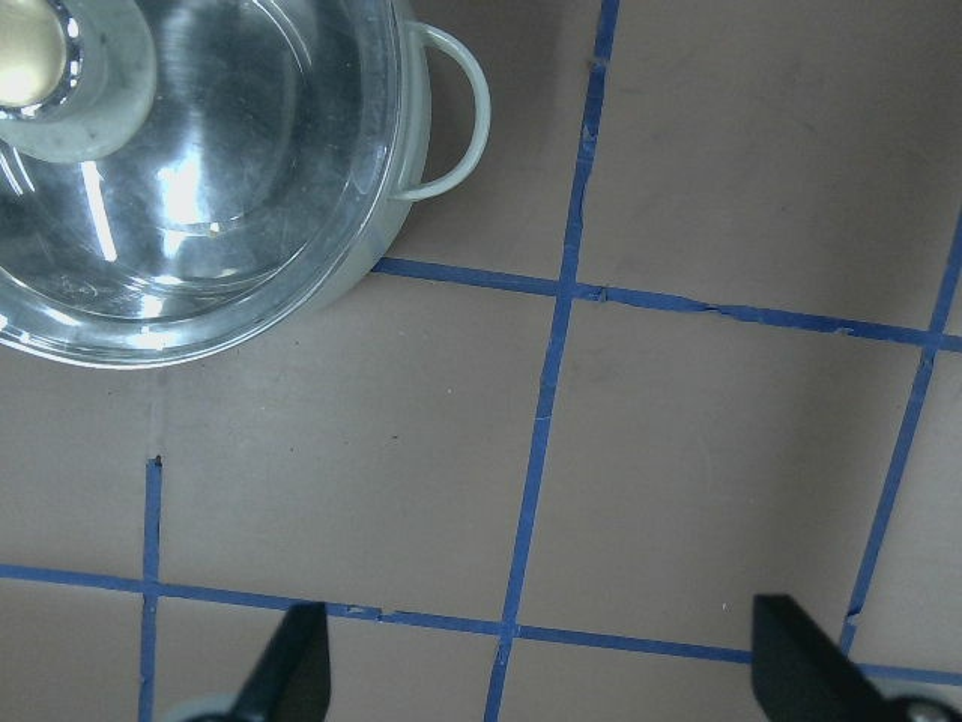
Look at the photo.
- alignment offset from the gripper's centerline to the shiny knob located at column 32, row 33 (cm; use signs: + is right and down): (-15, -15)
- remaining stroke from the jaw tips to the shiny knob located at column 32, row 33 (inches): 3
